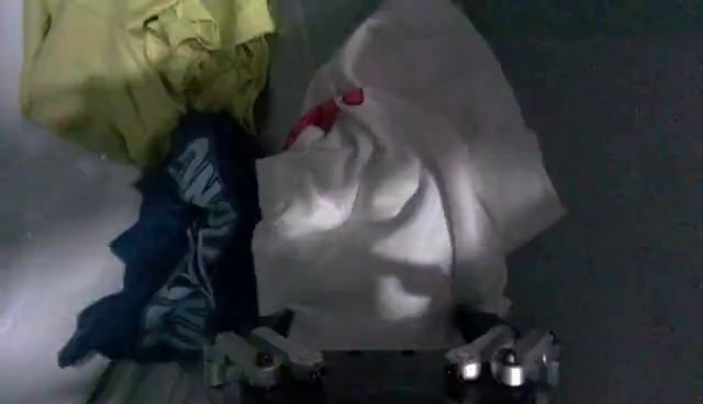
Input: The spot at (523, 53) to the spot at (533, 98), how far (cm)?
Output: Around 3cm
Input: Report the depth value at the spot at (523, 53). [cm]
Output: Around 24cm
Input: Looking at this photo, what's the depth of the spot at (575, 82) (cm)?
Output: Around 23cm
